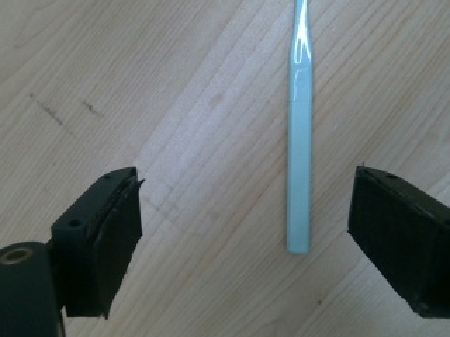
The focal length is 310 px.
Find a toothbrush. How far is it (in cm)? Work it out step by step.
Position in the image: (300, 58)
Edge pixels: (289, 126), (312, 127)
Span in pixels = sqrt((312 - 289)**2 + (127 - 126)**2) = 23 px
Real span ~ 1.2 cm
Distance = focal length * real span / span in pixels = 310 * 1.2 / 23 = 16.2 cm
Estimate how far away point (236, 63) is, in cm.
17.3
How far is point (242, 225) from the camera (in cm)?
18.4
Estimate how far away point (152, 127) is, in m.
0.186
